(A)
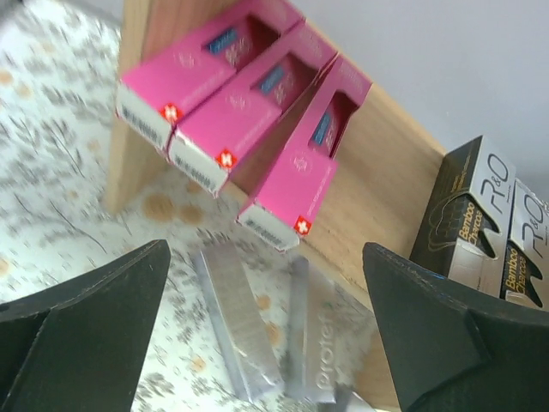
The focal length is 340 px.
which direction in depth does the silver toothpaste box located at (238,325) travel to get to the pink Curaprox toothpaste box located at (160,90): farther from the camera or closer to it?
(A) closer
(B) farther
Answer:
A
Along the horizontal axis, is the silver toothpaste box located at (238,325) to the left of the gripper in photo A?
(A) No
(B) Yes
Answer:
B
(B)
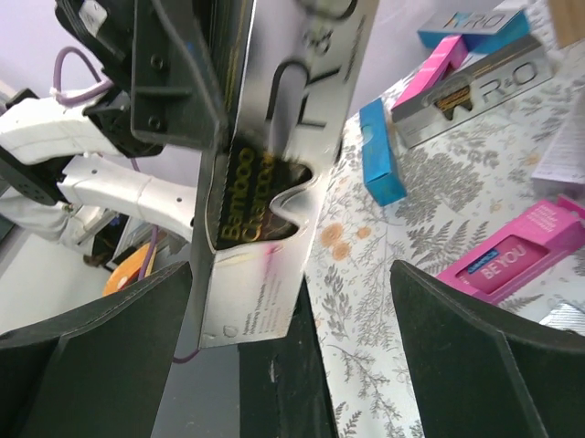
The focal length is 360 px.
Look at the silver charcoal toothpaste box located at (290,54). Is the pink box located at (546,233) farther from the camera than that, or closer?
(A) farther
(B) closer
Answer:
A
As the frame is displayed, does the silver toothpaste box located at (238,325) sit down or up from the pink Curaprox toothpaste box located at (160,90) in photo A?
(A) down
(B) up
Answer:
A
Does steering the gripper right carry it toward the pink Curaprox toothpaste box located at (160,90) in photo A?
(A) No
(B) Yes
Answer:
A
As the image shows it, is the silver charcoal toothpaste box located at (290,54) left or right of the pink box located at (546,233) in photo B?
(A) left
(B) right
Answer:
A
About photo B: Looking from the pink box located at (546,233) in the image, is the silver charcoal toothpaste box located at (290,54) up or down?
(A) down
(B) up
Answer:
B
